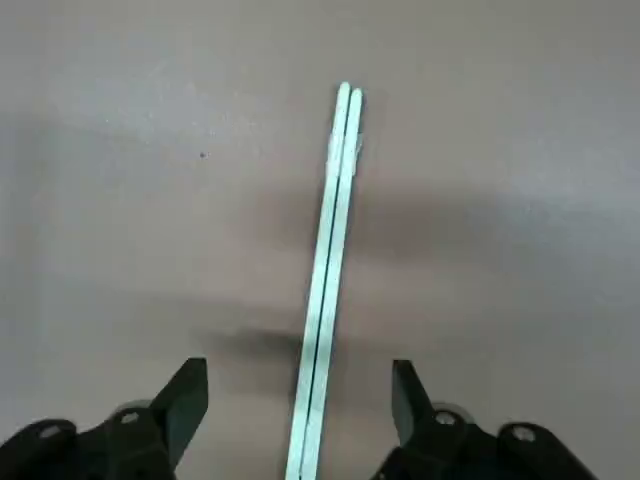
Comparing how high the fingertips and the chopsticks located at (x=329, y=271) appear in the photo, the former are lower.
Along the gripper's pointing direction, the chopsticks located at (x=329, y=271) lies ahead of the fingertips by 3.5 centimetres.
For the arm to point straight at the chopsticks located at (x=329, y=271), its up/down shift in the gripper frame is 3.4 centimetres up.
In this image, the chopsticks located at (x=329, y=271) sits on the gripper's right.
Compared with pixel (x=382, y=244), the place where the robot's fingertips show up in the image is lower.
